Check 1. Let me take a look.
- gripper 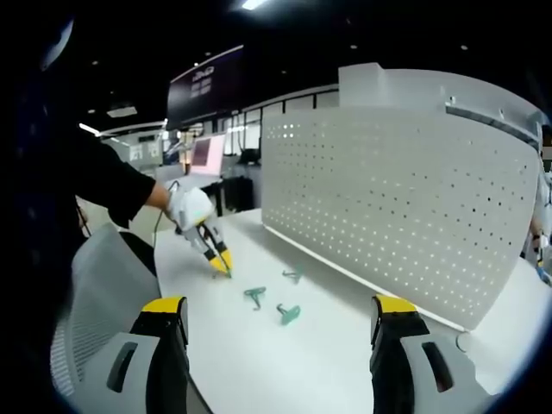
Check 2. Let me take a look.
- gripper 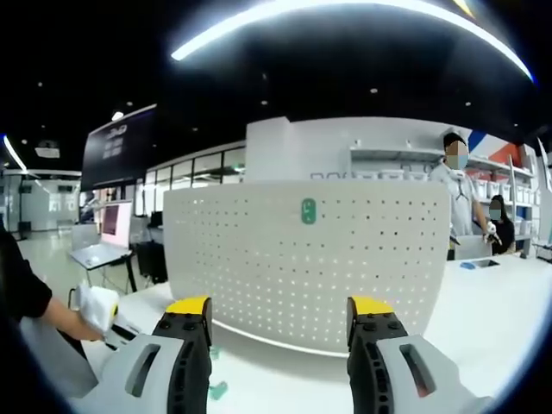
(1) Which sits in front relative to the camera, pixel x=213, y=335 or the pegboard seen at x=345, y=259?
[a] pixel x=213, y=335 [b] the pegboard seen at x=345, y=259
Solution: b
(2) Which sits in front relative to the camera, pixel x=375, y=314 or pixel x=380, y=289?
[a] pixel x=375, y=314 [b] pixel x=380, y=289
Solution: a
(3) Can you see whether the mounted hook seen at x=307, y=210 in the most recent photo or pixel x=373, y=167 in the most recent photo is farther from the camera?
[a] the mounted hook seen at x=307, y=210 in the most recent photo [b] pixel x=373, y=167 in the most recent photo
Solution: b
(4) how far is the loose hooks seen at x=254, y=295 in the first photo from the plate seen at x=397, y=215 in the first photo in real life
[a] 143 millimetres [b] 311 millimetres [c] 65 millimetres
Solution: b
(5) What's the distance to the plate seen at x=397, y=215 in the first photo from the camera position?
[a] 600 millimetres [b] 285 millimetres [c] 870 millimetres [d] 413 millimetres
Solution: b
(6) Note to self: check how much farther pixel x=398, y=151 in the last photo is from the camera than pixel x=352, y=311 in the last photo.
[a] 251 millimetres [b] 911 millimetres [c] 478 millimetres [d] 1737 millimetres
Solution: d
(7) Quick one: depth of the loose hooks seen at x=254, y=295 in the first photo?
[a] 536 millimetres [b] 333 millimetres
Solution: b
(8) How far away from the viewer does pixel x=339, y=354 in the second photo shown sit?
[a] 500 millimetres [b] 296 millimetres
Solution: b
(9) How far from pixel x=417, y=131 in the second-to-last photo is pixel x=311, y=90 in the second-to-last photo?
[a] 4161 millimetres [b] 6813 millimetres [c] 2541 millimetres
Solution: a
